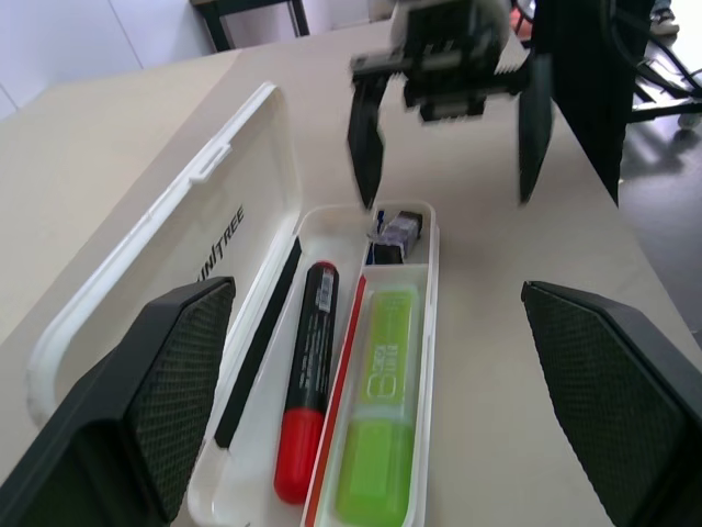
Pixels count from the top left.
Q: Would you say the spot at (188, 259) lies more than 86 millimetres from where the camera is? (Y/N)
A: Y
Q: How far are the spot at (588, 367) and the spot at (188, 259) from each other, in millimeters?
A: ~153 millimetres
Q: For this image, is the camera closer to the spot at (528, 90) or not, when compared with the spot at (616, 438)? (Y/N)
A: N
Q: Next: depth of the spot at (494, 96) minus depth of the spot at (588, 367). In millimeters, please.
A: ~154 millimetres
Q: Compare the depth of the spot at (346, 438) and the spot at (632, 511); which is closer to the camera?
A: the spot at (632, 511)
